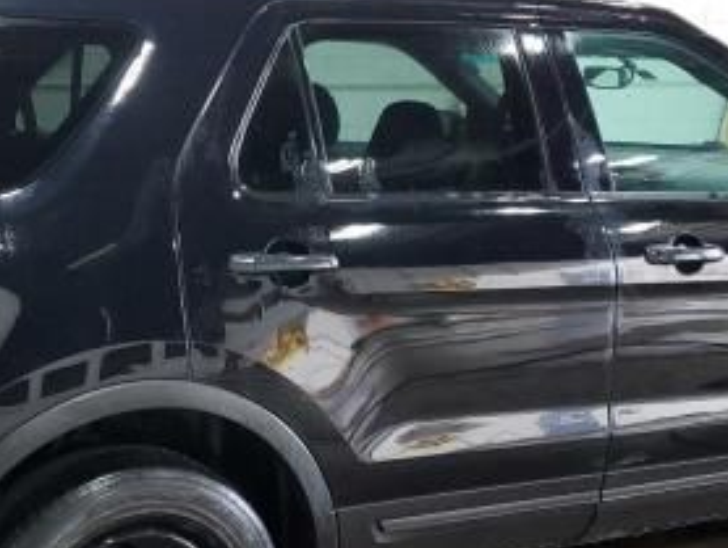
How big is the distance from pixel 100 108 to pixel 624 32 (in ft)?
4.67

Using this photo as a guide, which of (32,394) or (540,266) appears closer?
(32,394)

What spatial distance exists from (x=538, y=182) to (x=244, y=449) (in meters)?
0.94

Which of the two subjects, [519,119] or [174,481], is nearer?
[174,481]

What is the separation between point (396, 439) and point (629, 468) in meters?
0.72

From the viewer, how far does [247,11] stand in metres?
2.87

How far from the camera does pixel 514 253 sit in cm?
307

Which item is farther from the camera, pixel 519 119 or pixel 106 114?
pixel 519 119

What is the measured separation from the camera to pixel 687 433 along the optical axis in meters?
3.45

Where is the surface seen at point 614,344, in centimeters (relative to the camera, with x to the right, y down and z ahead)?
(60, 17, 324)

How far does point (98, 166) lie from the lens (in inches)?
103

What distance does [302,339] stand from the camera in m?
2.79

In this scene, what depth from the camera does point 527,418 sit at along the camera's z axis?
10.4ft

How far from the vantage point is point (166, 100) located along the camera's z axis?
2718 mm

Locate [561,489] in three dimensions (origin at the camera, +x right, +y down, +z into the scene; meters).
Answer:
(0.48, 0.53, 3.27)

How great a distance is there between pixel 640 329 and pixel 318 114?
973 mm

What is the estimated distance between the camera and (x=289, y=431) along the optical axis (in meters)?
2.82

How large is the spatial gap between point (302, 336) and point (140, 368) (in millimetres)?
367

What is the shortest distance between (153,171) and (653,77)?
189cm

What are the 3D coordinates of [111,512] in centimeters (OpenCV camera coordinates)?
(-51, 48, 263)

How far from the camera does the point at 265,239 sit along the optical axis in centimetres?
276
